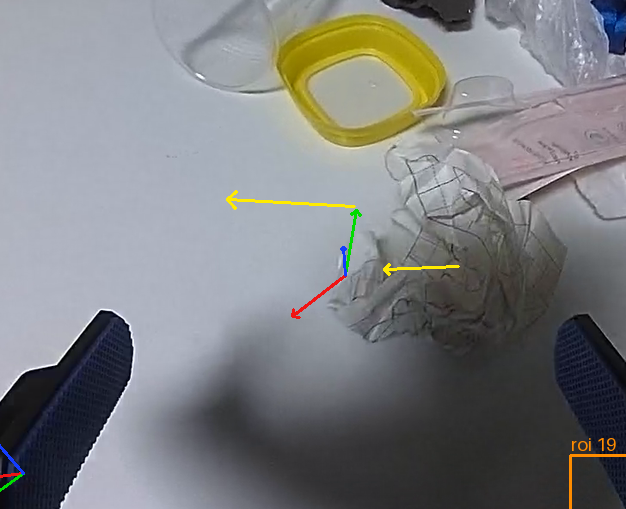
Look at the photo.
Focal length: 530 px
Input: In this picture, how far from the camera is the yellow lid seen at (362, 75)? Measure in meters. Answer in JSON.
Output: {"value_m": 0.25}
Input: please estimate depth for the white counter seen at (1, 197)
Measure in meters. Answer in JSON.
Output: {"value_m": 0.22}
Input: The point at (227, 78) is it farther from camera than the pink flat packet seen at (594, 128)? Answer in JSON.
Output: {"value": true}
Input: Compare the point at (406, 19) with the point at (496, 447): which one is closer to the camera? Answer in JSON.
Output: {"value": "point at (496, 447)"}
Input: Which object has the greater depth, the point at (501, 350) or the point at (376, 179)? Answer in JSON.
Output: {"value": "point at (376, 179)"}
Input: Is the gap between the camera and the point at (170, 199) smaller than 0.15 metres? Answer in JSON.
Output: {"value": false}
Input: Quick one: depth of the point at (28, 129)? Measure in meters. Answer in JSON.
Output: {"value_m": 0.24}
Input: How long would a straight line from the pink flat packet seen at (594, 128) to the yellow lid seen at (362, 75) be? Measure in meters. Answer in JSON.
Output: {"value_m": 0.12}
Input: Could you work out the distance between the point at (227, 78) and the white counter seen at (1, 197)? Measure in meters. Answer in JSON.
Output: {"value_m": 0.13}
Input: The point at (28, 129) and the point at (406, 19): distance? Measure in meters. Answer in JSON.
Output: {"value_m": 0.22}
